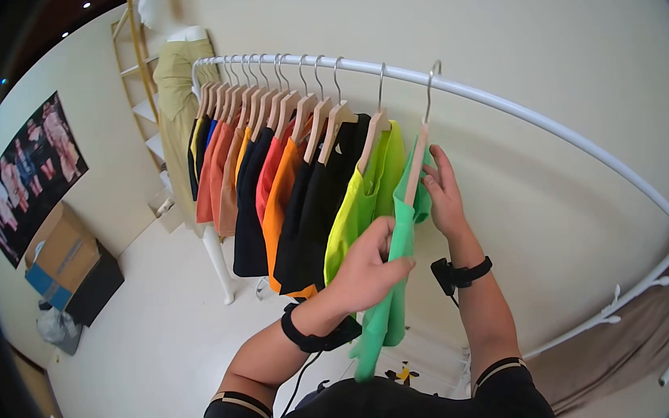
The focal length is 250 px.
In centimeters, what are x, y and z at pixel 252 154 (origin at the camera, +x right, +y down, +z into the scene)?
(-15.7, -10.2, 44.7)

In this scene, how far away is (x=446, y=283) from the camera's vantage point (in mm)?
408

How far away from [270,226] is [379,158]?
252mm

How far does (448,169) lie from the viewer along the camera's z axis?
1.198ft

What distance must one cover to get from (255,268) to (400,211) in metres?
0.402

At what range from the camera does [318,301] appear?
0.269 meters

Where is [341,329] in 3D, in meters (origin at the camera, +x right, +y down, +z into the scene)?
(0.006, 0.161, 0.304)

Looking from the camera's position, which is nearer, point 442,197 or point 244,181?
point 442,197

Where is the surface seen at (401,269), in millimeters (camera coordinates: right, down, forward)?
(67, 61, 238)

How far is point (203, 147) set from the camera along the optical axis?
573mm

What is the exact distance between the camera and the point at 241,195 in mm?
438

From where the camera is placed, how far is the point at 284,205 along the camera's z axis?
0.422 m

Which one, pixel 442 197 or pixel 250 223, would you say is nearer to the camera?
pixel 442 197

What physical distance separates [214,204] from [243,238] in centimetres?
12.5

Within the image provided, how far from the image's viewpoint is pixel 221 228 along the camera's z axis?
55.3cm

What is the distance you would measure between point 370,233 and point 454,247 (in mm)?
192

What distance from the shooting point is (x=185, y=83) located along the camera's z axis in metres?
0.855

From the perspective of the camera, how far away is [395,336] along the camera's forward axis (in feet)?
1.261

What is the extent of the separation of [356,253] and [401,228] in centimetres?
5.7

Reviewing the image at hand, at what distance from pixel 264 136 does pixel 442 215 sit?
14.03 inches
